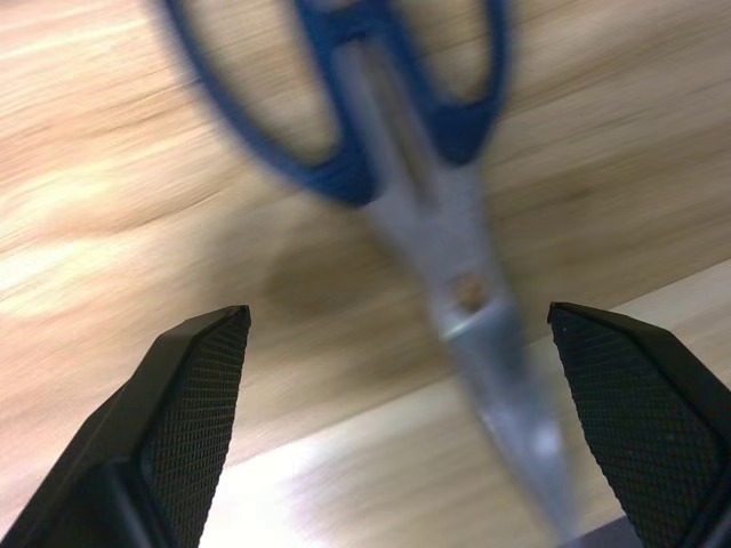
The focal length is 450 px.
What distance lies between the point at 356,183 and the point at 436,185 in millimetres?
19

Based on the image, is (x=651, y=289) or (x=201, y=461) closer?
(x=201, y=461)

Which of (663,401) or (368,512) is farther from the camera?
(368,512)

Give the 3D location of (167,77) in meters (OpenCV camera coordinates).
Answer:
(-0.048, -0.049, 0.108)

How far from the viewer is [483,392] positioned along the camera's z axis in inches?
4.63

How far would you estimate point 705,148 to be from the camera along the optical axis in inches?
4.84

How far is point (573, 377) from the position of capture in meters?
0.10

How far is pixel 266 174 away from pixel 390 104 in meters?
0.03

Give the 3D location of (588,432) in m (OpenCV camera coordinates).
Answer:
(0.044, 0.030, 0.089)

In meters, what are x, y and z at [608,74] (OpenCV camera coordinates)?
(0.064, -0.054, 0.119)

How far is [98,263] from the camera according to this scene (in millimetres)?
110

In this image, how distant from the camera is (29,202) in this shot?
0.354 ft

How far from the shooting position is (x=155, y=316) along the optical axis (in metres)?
0.11

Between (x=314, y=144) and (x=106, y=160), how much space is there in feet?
0.17

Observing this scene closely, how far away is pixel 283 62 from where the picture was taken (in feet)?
0.36

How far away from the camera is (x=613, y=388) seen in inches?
3.17

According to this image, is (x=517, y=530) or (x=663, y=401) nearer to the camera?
(x=663, y=401)

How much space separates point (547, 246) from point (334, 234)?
56 mm

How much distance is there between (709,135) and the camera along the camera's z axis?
0.403ft

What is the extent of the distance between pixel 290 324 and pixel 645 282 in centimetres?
9.6

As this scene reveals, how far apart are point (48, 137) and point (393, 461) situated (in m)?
0.12
